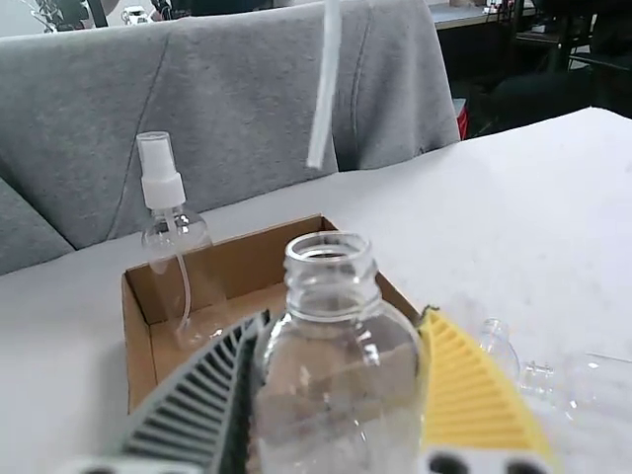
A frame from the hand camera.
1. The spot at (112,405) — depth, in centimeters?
27.3 centimeters
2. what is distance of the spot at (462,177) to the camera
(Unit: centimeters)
43.3 centimeters
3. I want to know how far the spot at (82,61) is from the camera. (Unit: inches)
15.0 inches
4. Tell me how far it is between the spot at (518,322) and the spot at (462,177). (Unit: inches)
7.5 inches
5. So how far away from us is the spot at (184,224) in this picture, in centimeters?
26.8 centimeters
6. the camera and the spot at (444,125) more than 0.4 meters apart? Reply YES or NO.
YES
